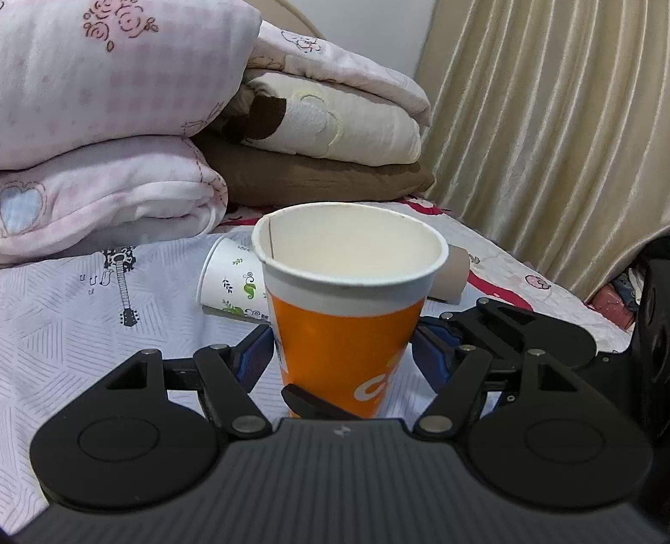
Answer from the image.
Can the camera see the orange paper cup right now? yep
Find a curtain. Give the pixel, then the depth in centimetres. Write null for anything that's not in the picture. (550,122), 80.4 cm
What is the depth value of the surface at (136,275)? approx. 28.5 cm
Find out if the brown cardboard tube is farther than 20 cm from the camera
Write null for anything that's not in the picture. yep
